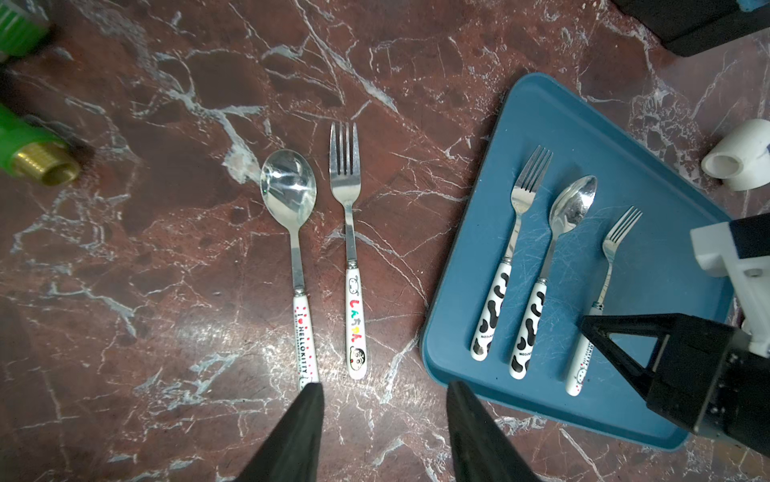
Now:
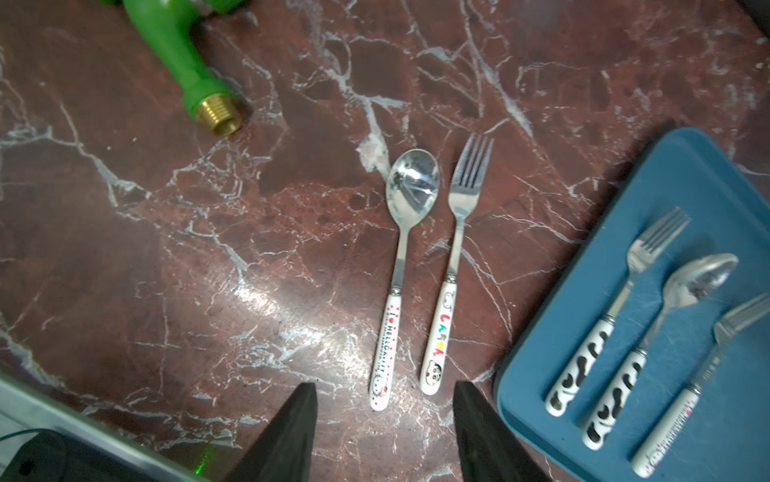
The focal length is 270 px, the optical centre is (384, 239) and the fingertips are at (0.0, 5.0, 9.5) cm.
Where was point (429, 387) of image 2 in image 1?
[356, 372]
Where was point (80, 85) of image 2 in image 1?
out of view
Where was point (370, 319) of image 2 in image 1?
[283, 326]
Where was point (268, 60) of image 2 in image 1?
[96, 95]
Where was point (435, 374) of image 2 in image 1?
[359, 358]
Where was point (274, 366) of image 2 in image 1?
[193, 402]
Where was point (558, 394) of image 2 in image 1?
[478, 340]
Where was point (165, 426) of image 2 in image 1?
out of view
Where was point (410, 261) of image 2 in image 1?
[308, 259]
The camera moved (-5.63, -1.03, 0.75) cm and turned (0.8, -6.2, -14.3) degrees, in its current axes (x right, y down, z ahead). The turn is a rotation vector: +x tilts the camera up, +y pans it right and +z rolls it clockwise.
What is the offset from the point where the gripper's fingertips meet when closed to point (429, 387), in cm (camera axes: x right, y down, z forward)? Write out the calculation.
Same point in image 1: (356, 372)
Lens distortion: small
Corrected for the turn = (356, 372) rotated by (-0.8, 6.2, 14.3) degrees = (353, 368)
Parallax in x = 353 - 429 = -76 px
Pixels from centre = 353 - 384 = -31 px
Depth = (focal length · move right - pixels from centre · move ahead) / parallax = (270 · (-5.63) - (-31) · 0.75) / (-76) = (-1520.1 - (-23.25)) / (-76) = -1496.85 / (-76) = 19.7 cm
Right of the camera ≈ 3.3 cm
Down from the camera ≈ 10.1 cm
From the fingertips = (right, down, depth) - fingertips = (3.3, 10.1, 19.7) - (0.0, 5.0, 9.5) = (3.3, 5.1, 10.2) cm
Between the fingers? no
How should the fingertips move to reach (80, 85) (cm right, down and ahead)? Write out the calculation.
Same point in image 1: out of view, so can't triangulate
Estimated depth ≈ 16.1 cm
Right of the camera ≈ -18.2 cm
Down from the camera ≈ -8.7 cm
From the fingertips = (right, down, depth) - fingertips = (-18.2, -8.7, 16.1) - (0.0, 5.0, 9.5) = (-18.2, -13.7, 6.6) cm
Between the fingers? no
